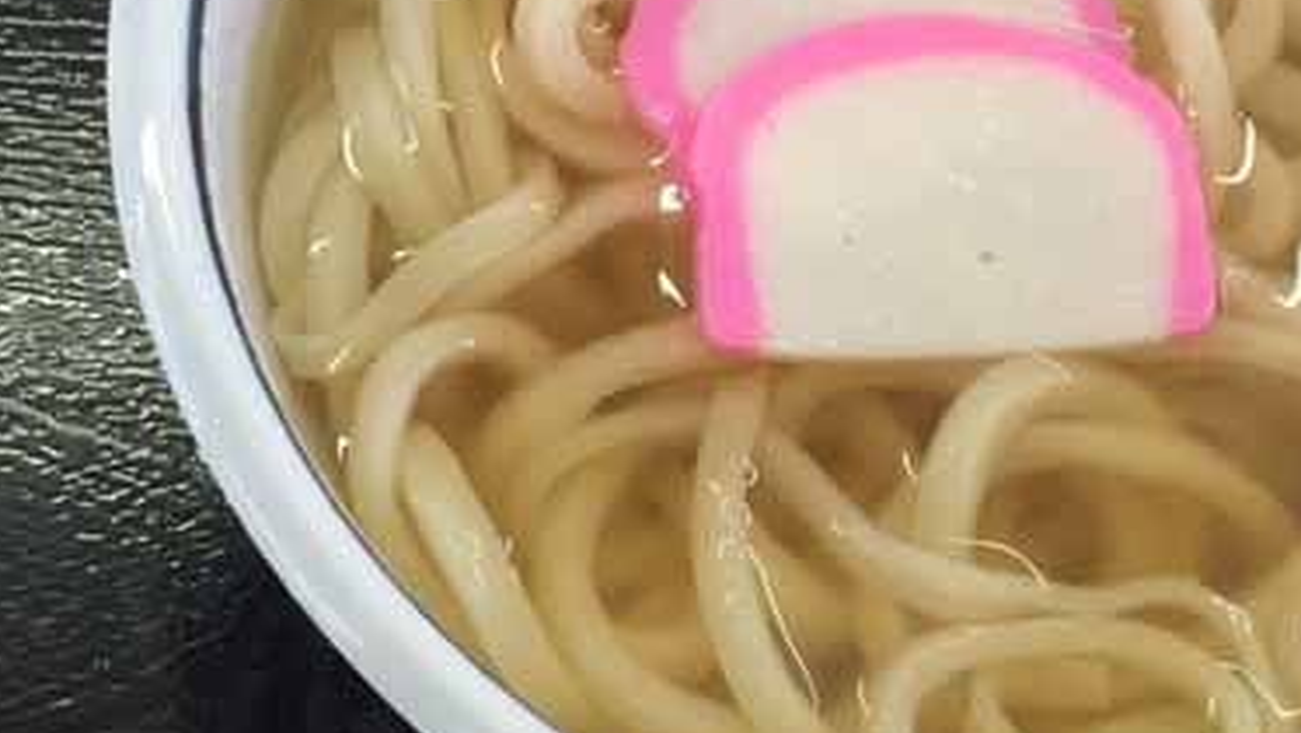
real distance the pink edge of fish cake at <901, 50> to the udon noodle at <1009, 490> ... 5.1 cm
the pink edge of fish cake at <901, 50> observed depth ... 39.2 cm
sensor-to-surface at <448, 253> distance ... 39.4 cm
